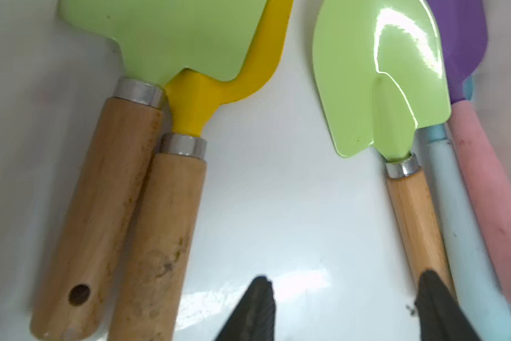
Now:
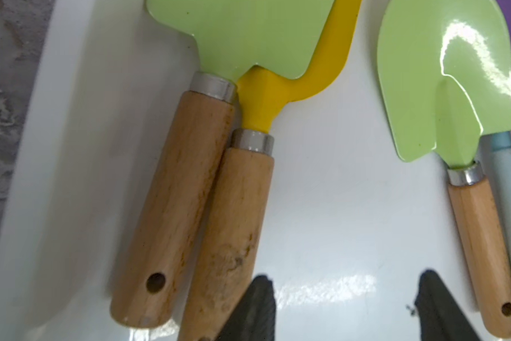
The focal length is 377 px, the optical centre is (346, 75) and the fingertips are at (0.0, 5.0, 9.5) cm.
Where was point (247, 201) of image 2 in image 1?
[177, 206]
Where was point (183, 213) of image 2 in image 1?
[108, 222]
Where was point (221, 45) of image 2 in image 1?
[147, 49]
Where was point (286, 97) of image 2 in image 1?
[219, 99]
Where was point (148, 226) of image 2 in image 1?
[71, 237]
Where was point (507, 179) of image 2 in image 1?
[441, 169]
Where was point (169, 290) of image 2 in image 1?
[94, 301]
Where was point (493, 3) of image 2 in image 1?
[423, 2]
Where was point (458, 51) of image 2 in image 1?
[392, 49]
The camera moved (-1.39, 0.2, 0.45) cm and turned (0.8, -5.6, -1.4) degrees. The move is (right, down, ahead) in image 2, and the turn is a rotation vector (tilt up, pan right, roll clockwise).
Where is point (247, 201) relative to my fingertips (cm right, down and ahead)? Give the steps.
Match in image 1: (177, 206)
Lens distortion: small
Corrected for the turn = (177, 206) rotated by (-0.8, 5.6, 1.4) degrees = (216, 203)
Disparity in x = 216 - 247 = -31 px
Pixels from centre = 216 - 346 = -130 px
Depth = (focal length * move right - pixels from centre * move ahead) / disparity = (377 * (-1.39) - (-130) * 0.45) / (-31) = (-524.03 - (-58.5)) / (-31) = -465.53 / (-31) = 15.0 cm
Right of the camera ≈ -3.9 cm
Down from the camera ≈ 4.7 cm
Offset = (right, down, depth) - fingertips = (-3.9, 4.7, 15.0) - (0.0, 5.0, 9.5) = (-3.9, -0.3, 5.5) cm
Would closing now pinch that exact spot? no
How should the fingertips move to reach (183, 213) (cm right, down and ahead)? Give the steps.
Match in image 1: (108, 222)
Lens distortion: small
Corrected for the turn = (108, 222) rotated by (-0.8, 5.6, 1.4) degrees = (152, 215)
Disparity in x = 152 - 183 = -31 px
Pixels from centre = 152 - 346 = -194 px
Depth = (focal length * move right - pixels from centre * move ahead) / disparity = (377 * (-1.39) - (-194) * 0.45) / (-31) = (-524.03 - (-87.3)) / (-31) = -436.73 / (-31) = 14.1 cm
Right of the camera ≈ -6.1 cm
Down from the camera ≈ 4.8 cm
Offset = (right, down, depth) - fingertips = (-6.1, 4.8, 14.1) - (0.0, 5.0, 9.5) = (-6.1, -0.2, 4.6) cm
Would closing now pinch that exact spot? no
